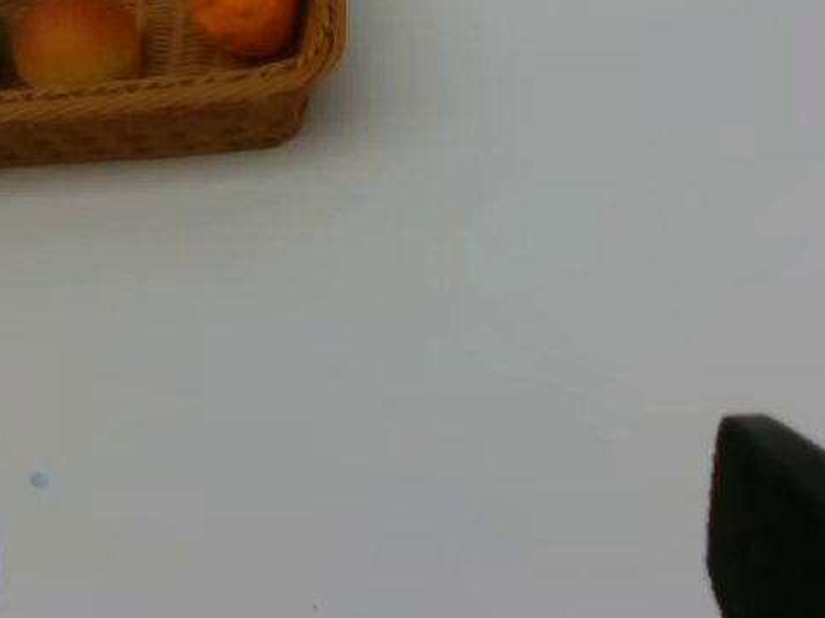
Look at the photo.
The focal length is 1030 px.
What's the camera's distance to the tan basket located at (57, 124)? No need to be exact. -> 51 cm.
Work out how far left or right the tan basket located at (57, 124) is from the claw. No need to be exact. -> 13 cm left.
